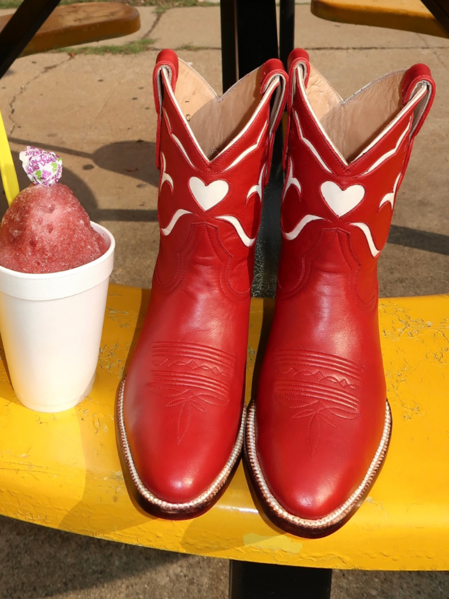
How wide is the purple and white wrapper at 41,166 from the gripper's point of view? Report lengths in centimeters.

Roughly 3.4 cm

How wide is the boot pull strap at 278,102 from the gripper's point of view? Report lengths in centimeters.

Roughly 2.1 cm

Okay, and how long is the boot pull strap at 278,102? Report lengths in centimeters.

Roughly 10.0 cm

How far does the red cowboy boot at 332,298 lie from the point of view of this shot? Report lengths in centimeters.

Roughly 68.8 cm

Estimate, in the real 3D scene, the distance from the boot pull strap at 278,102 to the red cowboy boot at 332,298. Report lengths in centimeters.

Roughly 16.5 cm

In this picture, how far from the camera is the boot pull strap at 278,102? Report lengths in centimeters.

Roughly 69.1 cm

